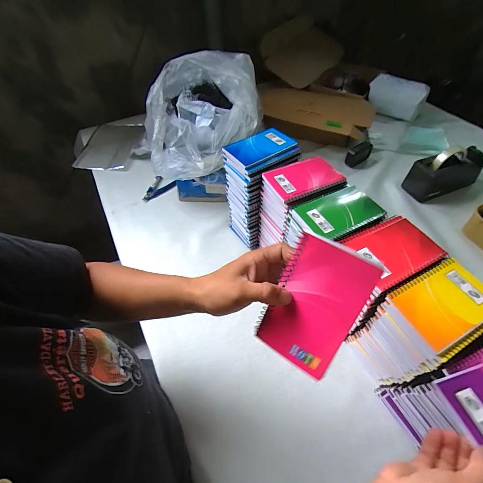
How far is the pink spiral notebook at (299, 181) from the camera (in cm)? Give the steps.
Edges: (262, 195), (338, 171)
Real size ≈ 14.7 cm
Size in pixels = √((338 − 262)² + (195 − 171)²) = 80 px
Focal length ≈ 270 px
Distance from the camera = focal length × real size ÷ size in pixels = 270 × 14.7 ÷ 80 = 49.6 cm
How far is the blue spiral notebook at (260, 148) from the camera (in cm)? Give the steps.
Edges: (222, 151), (297, 143)
Real size ≈ 15.2 cm
Size in pixels = √((297 − 222)² + (151 − 143)²) = 75 px
Distance from the camera = focal length × real size ÷ size in pixels = 270 × 15.2 ÷ 75 = 54.7 cm
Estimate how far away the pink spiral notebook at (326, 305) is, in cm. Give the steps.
Edges: (346, 247), (285, 359)
Real size ≈ 12.7 cm
Size in pixels = √((346 − 285)² + (359 − 247)²) = 128 px
Distance from the camera = focal length × real size ÷ size in pixels = 270 × 12.7 ÷ 128 = 26.8 cm
